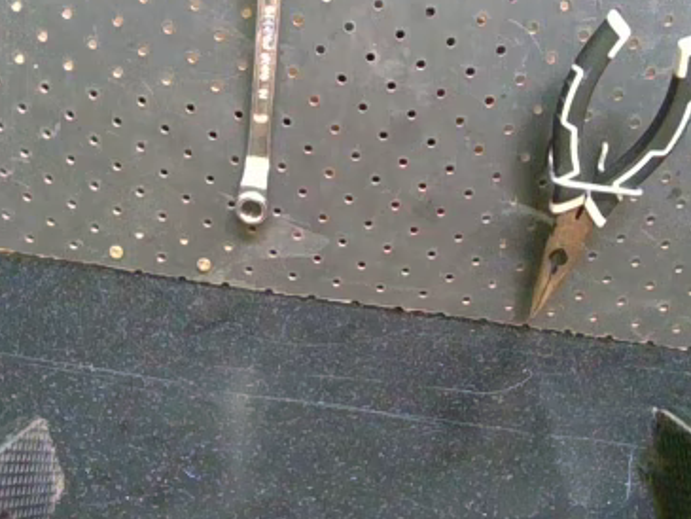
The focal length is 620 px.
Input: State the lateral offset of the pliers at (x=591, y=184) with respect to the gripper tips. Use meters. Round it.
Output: Right: 0.11 m
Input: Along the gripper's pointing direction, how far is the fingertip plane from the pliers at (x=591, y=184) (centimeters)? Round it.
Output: 21 cm
